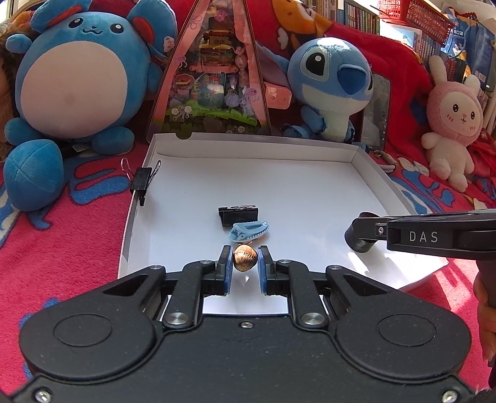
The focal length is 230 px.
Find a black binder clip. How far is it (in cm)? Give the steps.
Location: (235, 214)
Edges: (220, 217), (258, 214)
Apparent span = √((258 − 220)² + (217 − 214)²) = 38 px
Real span ≈ 3.4 cm
Distance from the camera = focal length × real span ÷ apparent span = 230 × 3.4 ÷ 38 = 20.6 cm
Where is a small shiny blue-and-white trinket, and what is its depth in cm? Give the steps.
Location: (243, 232)
Edges: (228, 234), (267, 230)
Apparent span = √((267 − 228)² + (234 − 230)²) = 39 px
Real span ≈ 3.5 cm
Distance from the camera = focal length × real span ÷ apparent span = 230 × 3.5 ÷ 39 = 20.6 cm
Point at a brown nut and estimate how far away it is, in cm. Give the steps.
Location: (245, 256)
Edges: (235, 249), (252, 267)
Apparent span = √((252 − 235)² + (267 − 249)²) = 25 px
Real span ≈ 1.6 cm
Distance from the camera = focal length × real span ÷ apparent span = 230 × 1.6 ÷ 25 = 14.7 cm
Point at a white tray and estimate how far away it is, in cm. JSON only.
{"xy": [309, 188], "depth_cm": 27.7}
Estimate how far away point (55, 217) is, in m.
0.17
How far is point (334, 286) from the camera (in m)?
0.08
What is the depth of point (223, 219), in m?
0.20
